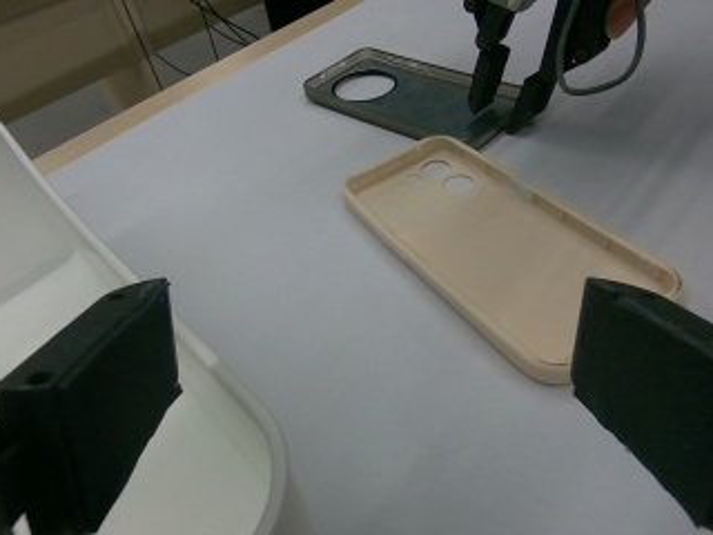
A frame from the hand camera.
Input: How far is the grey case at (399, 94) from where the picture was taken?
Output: Its depth is about 14.8 inches.
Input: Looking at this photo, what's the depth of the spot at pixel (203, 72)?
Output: 21.1 inches, roughly.
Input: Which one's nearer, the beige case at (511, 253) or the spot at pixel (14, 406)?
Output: The spot at pixel (14, 406).
